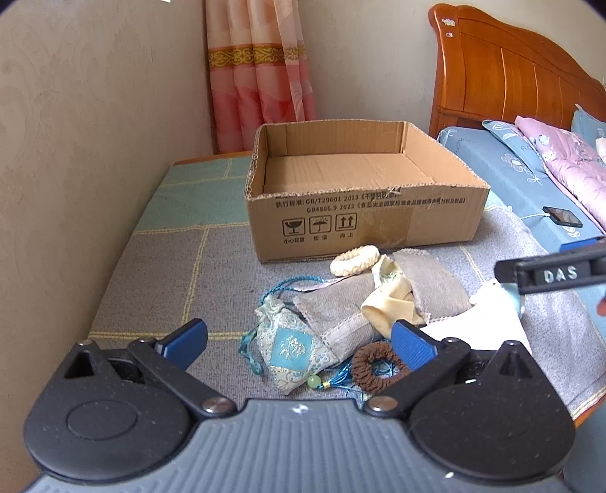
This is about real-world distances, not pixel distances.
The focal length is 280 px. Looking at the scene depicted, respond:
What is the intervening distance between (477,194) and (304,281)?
0.20 meters

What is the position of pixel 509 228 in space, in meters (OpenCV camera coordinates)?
(0.286, -0.036, 0.306)

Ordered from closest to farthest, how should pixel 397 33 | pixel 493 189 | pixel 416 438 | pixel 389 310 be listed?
pixel 416 438 < pixel 389 310 < pixel 493 189 < pixel 397 33

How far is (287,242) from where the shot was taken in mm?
266

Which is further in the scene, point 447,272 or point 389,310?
point 447,272

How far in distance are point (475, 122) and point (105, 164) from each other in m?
1.37

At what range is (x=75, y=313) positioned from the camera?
0.22 meters

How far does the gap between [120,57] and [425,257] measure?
18.77 inches

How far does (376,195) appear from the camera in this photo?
0.790 feet

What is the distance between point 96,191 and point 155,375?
0.30 m

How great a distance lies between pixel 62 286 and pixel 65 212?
0.08 m

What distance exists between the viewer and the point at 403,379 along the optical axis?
0.07 metres

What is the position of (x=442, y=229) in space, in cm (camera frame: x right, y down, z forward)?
(15.3, -2.7, 27.3)

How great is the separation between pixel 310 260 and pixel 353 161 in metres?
0.23

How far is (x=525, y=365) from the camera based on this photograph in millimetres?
66

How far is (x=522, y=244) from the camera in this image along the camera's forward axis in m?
0.29

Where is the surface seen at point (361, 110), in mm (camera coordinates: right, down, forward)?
(290, -669, 1174)

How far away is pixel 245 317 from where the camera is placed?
0.24 m

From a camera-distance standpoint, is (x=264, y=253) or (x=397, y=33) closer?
(x=264, y=253)

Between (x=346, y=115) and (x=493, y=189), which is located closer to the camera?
(x=493, y=189)

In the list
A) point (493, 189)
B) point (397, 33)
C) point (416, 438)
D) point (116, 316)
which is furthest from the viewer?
point (397, 33)

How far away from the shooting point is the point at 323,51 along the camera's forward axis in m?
0.98

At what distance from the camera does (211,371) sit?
19.9 centimetres
